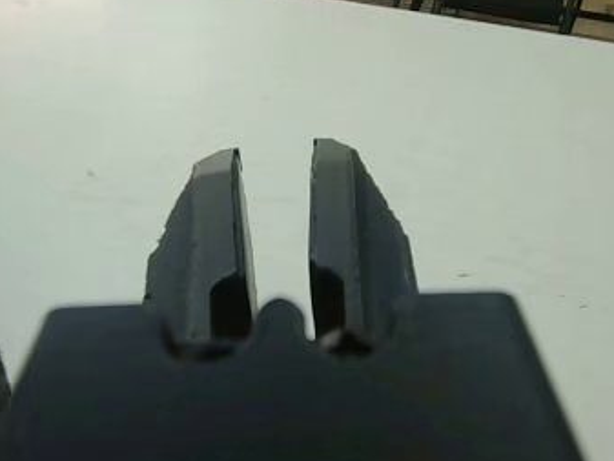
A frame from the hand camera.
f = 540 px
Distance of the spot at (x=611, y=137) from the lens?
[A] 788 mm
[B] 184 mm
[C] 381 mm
[C]
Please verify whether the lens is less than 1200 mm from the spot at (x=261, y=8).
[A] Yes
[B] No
[A]
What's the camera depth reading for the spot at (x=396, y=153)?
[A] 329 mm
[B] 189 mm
[A]
